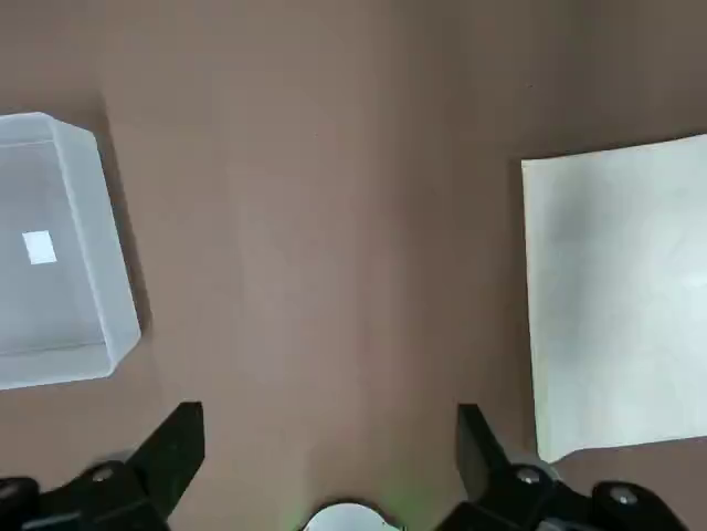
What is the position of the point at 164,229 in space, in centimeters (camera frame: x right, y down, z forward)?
(-27.0, -6.0, 60.4)

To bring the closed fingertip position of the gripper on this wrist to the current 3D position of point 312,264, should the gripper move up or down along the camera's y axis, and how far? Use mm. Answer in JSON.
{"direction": "up", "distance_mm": 60}

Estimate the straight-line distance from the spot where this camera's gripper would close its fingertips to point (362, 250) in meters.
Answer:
0.472

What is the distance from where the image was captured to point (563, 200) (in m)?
0.611

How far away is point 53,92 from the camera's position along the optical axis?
56.0cm

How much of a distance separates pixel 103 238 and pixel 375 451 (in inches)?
20.16

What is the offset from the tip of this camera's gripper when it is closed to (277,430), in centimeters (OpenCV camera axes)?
(-11.5, 20.1, 52.1)

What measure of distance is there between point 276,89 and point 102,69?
229mm

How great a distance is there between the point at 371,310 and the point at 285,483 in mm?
327

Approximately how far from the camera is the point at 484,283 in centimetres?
63.7

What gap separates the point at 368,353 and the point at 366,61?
413 millimetres

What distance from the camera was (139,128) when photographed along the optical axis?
0.574 metres

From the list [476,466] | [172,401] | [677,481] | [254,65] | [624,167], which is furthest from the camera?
[677,481]

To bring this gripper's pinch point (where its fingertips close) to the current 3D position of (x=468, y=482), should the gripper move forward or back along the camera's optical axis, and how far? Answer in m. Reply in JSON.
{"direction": "back", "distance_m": 0.036}

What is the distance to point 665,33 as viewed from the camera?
22.45 inches

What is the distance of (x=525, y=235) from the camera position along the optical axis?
2.042ft

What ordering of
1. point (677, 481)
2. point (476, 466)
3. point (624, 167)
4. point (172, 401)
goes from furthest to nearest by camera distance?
point (677, 481)
point (172, 401)
point (624, 167)
point (476, 466)

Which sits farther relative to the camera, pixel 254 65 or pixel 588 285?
pixel 588 285

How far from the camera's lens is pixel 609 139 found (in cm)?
59.8

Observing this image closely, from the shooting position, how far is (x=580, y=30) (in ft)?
1.857

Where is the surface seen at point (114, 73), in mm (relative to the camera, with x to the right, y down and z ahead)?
(-317, -260, 558)

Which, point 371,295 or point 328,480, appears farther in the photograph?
point 328,480

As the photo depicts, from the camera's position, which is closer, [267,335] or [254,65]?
[254,65]

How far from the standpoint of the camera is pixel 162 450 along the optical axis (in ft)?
0.367

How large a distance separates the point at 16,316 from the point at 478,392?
70.5 centimetres

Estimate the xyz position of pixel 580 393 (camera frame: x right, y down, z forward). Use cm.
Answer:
(35.9, 19.4, 67.8)

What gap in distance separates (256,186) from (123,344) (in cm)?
28.1
